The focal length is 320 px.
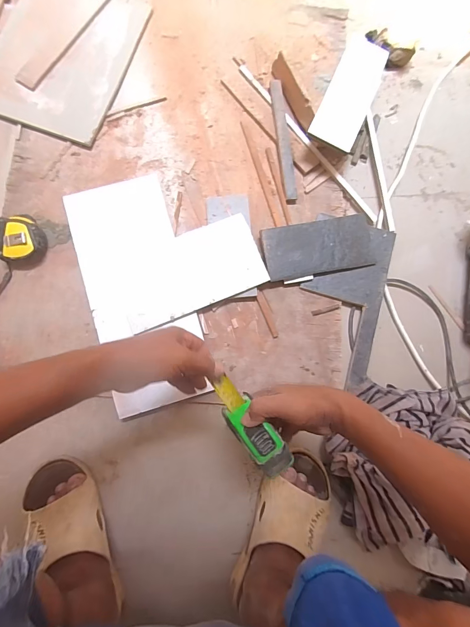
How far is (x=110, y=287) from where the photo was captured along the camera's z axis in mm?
555

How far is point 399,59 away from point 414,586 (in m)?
0.982

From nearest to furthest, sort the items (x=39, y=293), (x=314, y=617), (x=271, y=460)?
(x=314, y=617) → (x=271, y=460) → (x=39, y=293)

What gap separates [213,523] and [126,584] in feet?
0.531

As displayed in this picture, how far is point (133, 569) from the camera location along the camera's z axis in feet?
1.685

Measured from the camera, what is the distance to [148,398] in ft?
1.744

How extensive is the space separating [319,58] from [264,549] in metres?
0.828

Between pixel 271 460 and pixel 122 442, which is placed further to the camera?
pixel 122 442

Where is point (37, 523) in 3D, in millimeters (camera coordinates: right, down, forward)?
(-287, 304, 471)

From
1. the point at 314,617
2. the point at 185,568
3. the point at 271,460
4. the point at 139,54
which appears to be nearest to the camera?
the point at 314,617

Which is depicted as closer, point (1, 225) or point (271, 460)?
point (271, 460)

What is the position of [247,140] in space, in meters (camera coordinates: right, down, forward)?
(0.024, -0.328, 0.618)

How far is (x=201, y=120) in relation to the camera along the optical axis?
2.022 feet

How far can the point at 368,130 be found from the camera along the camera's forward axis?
0.635m

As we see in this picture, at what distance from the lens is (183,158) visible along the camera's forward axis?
60.4 cm

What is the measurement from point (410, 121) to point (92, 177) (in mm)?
633

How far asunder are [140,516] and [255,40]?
0.895 m

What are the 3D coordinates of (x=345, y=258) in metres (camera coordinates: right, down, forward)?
(0.198, -0.099, 0.582)

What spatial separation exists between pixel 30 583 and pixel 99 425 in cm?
30.4

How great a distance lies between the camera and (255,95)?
624 millimetres

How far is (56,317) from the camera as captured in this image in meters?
0.553

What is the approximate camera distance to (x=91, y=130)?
591 millimetres
